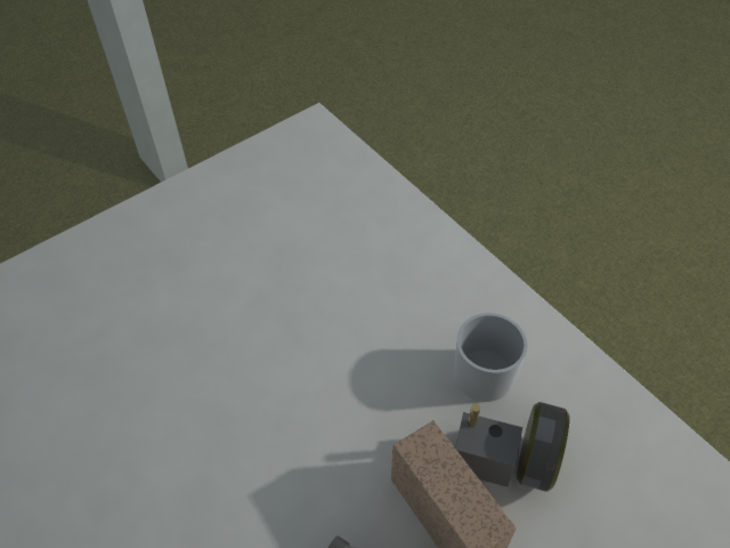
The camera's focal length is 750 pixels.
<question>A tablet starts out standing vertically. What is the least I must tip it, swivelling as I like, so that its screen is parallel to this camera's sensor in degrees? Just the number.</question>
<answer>53</answer>
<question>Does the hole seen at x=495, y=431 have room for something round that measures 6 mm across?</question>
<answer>Yes</answer>
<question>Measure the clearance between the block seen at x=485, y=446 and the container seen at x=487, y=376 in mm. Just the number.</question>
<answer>44</answer>
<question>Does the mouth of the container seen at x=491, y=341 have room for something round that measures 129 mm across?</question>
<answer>No</answer>
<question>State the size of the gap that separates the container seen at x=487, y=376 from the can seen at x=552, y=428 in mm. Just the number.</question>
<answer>39</answer>
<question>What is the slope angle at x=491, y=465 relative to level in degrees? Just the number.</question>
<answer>89</answer>
